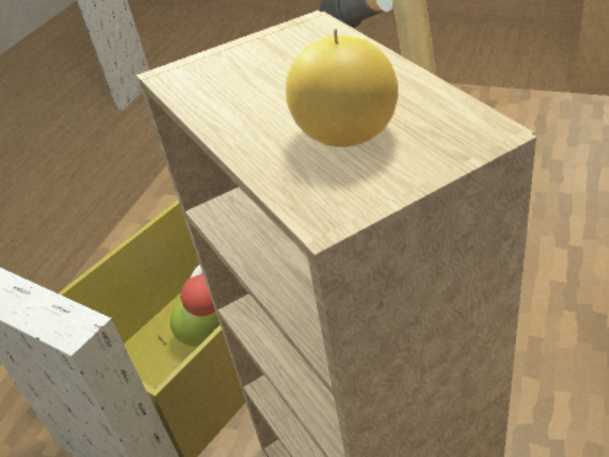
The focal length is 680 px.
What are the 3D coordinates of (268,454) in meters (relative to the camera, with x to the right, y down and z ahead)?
(-0.049, 0.316, 0.973)

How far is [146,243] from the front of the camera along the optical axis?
1144 millimetres

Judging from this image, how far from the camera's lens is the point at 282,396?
69.1 centimetres

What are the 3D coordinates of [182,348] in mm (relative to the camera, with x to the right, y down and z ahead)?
(-197, 197, 1154)

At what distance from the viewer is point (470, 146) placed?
46.8 centimetres

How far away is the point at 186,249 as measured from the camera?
122.6 cm

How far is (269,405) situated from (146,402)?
0.501ft

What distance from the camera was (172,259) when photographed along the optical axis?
120.6 cm

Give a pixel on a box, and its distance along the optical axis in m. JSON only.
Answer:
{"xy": [76, 379], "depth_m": 0.791}

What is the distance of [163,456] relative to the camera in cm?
94.0

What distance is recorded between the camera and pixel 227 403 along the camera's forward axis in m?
1.019

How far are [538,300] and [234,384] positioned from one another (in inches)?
20.27

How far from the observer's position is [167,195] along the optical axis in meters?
1.480
